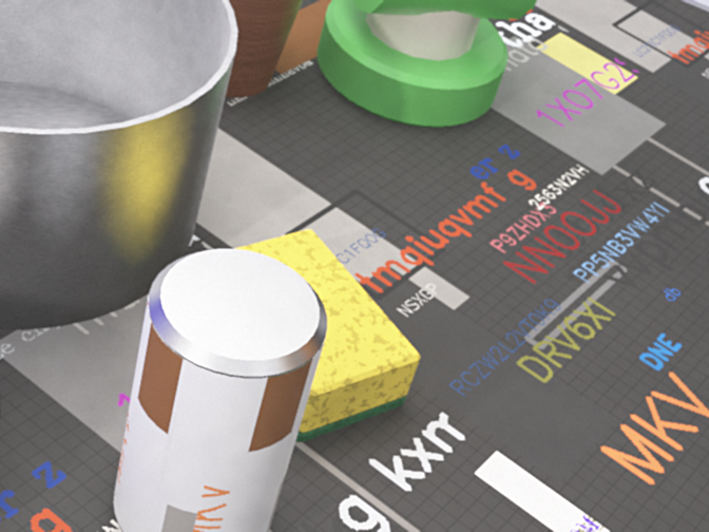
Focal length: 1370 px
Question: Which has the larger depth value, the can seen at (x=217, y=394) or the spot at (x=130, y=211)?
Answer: The spot at (x=130, y=211).

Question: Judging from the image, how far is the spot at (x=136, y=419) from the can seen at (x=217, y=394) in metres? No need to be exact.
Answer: 0.05 m.

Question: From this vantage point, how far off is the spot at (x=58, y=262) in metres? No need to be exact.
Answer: 0.61 m.

